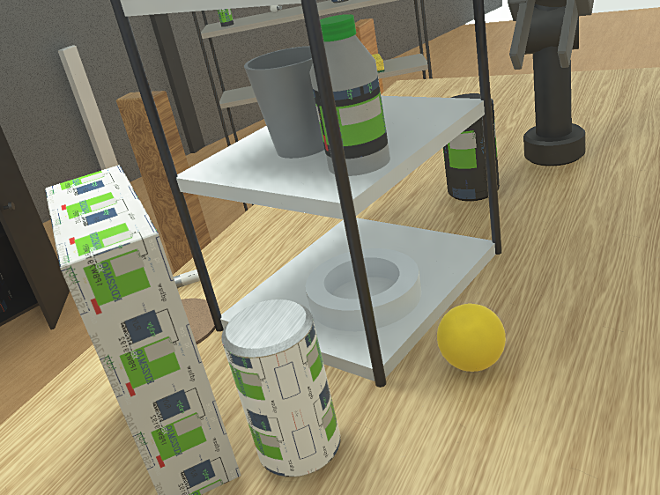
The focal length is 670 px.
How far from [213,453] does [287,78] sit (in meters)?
0.30

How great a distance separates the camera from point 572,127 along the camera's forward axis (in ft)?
2.99

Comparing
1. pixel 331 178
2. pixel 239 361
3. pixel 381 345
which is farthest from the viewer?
pixel 381 345

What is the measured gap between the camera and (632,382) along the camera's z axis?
52.8 cm

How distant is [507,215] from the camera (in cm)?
80.2

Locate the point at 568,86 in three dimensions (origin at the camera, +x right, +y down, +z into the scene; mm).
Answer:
(308, -207, 865)

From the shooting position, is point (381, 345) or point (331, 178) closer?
point (331, 178)

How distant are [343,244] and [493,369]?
0.882 ft

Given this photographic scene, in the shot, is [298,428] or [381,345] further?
[381,345]

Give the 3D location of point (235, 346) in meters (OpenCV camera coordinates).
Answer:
(-0.064, 0.067, 0.457)

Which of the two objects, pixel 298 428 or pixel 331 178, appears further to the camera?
pixel 331 178

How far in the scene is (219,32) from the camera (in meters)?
2.24

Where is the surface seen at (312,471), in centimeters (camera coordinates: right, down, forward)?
(-1.3, 16.7, 50.1)

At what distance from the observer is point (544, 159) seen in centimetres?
89.6

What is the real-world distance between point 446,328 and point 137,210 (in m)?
0.26

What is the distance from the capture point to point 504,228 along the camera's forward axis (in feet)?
2.55

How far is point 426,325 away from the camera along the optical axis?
63.1cm

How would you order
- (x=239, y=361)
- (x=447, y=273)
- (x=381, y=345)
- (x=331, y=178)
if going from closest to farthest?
(x=239, y=361)
(x=331, y=178)
(x=381, y=345)
(x=447, y=273)

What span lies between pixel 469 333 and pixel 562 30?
10.82 inches

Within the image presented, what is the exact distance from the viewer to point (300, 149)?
0.60m

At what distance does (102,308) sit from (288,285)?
0.32 meters

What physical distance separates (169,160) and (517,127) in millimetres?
628

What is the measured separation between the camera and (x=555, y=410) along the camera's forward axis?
517 millimetres
